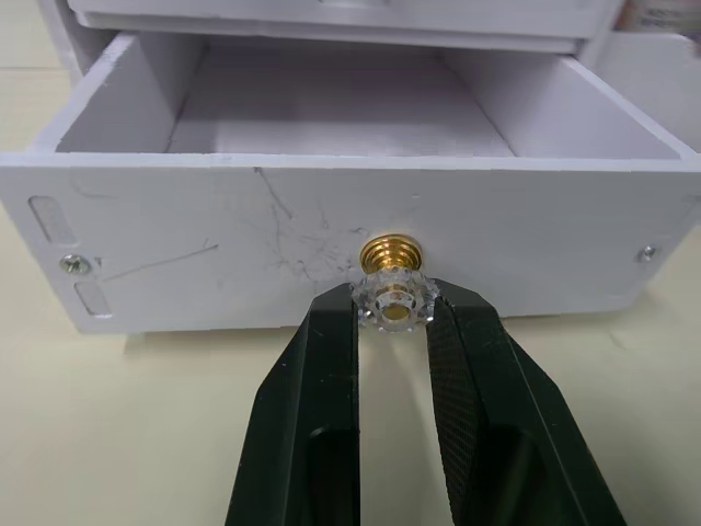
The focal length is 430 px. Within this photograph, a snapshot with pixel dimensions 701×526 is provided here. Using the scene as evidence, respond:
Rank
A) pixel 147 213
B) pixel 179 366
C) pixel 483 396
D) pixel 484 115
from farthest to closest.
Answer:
pixel 484 115 > pixel 179 366 > pixel 147 213 > pixel 483 396

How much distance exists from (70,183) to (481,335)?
0.253 ft

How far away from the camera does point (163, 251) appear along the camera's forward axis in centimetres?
9.0

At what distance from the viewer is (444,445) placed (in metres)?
0.076

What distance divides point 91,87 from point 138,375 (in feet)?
0.235

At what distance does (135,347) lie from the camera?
0.118 m

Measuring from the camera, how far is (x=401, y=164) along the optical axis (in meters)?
0.083

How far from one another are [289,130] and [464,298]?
0.111 m

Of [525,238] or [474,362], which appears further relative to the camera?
[525,238]

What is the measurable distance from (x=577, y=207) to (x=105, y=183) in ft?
0.309

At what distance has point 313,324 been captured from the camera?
7.5 cm

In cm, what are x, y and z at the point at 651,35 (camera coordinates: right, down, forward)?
(10.5, -7.9, 14.9)

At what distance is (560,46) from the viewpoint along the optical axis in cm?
13.1

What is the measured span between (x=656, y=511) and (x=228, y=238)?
0.380 ft

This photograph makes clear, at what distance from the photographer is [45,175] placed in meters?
0.076

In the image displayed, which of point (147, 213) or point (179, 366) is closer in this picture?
point (147, 213)

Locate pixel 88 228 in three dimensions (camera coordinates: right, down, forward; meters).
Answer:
(-0.052, -0.006, 0.084)

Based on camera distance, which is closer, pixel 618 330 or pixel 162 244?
pixel 162 244

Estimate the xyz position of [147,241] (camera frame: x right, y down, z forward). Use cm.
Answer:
(-4.1, -0.4, 8.7)

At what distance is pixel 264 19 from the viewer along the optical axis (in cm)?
11.4

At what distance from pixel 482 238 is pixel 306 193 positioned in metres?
0.040

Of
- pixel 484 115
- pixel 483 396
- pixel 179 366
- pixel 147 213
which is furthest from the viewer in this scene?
pixel 484 115

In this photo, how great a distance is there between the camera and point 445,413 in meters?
0.077
